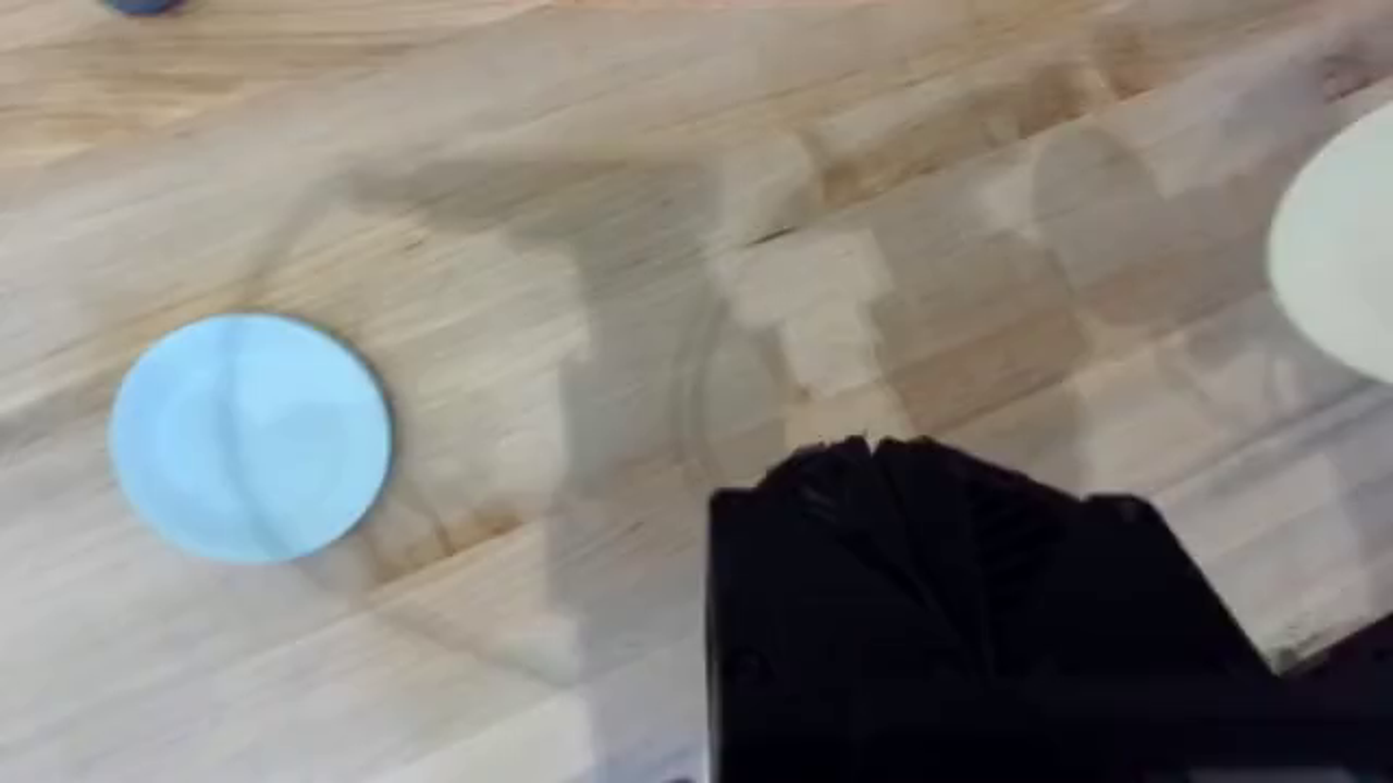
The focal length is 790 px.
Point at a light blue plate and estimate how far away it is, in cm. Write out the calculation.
Position in the image: (249, 433)
Edge pixels: (250, 314), (250, 562)
Size in pixels = 562 − 314 = 248 px
Actual size ≈ 11.4 cm
Distance from the camera = focal length × actual size / size in pixels = 790 × 11.4 / 248 = 36.3 cm
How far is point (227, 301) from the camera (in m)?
0.36
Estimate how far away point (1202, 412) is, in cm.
47.6
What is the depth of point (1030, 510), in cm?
16.6
